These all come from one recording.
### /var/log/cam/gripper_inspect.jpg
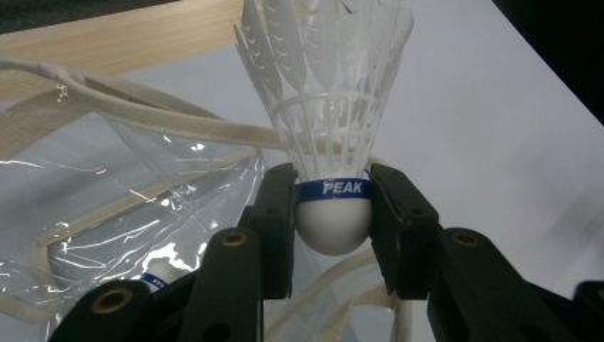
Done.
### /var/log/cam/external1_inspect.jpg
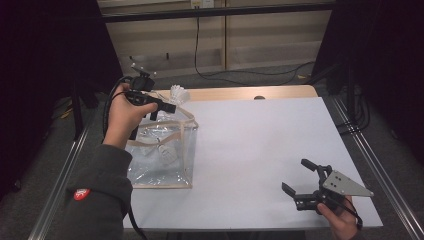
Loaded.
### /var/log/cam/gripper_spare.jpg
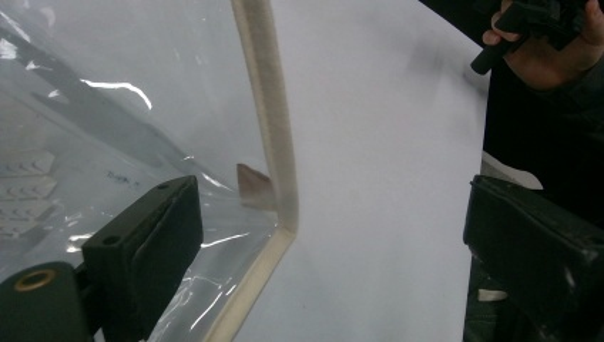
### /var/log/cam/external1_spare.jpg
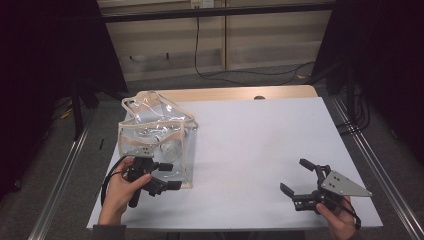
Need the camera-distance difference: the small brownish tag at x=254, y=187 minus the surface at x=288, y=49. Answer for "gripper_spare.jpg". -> -15.6 cm
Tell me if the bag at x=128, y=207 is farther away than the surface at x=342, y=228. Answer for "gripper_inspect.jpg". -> yes
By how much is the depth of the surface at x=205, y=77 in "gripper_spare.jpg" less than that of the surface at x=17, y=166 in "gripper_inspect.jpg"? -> 4.0 cm
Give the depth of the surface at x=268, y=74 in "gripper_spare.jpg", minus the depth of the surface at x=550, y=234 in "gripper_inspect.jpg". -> -28.6 cm
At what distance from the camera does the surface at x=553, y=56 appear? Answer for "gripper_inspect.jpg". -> 52.7 cm
